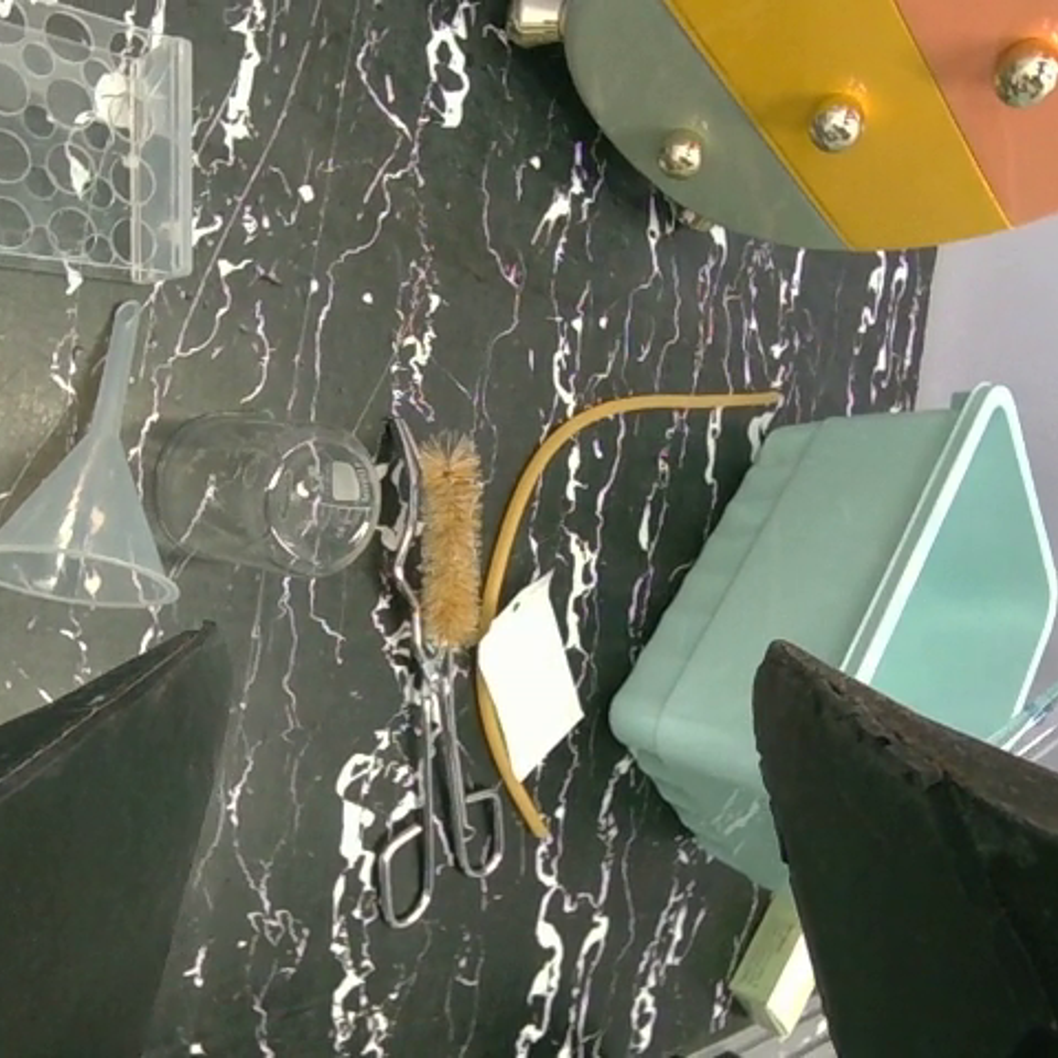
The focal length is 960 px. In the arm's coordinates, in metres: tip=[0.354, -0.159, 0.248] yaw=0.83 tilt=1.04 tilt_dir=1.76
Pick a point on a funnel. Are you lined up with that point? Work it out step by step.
Funnel: at (71, 552)
Spot straight below the gripper: (25, 545)
Gap right in the image ≈ 0.015 m
Gap up in the image ≈ -0.004 m
Image right, in the arm's axes = (cos(yaw), sin(yaw)) = (cos(0.83), sin(0.83)) = (0.675, 0.738)
Image up, in the arm's axes = (-sin(yaw), cos(yaw)) = (-0.738, 0.675)
Move = gap right · image right + gap up · image up = 0.015 · (0.675, 0.738) + (-0.004) · (-0.738, 0.675) = (0.013, 0.008) m
New position = tip + move = (0.354, -0.159) + (0.013, 0.008) = (0.367, -0.151) m
Distance to move = √(0.013² + 0.008²) = 0.015 m
Lined up (within 0.02 m)? 0.015 < 0.02, so yes
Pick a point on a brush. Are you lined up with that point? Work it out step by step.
Brush: at (448, 452)
Spot straight below the gripper: (25, 545)
Gap right in the image ≈ 0.170 m
Gap up in the image ≈ 0.024 m
Image right, in the arm's axes = (cos(yaw), sin(yaw)) = (cos(0.83), sin(0.83)) = (0.675, 0.738)
Image up, in the arm's axes = (-sin(yaw), cos(yaw)) = (-0.738, 0.675)
Move = gap right · image right + gap up · image up = 0.170 · (0.675, 0.738) + 0.024 · (-0.738, 0.675) = (0.097, 0.142) m
New position = tip + move = (0.354, -0.159) + (0.097, 0.142) = (0.451, -0.017) m
Distance to move = √(0.097² + 0.142²) = 0.172 m
Lined up (within 0.02 m)? 0.172 ≥ 0.02, so no
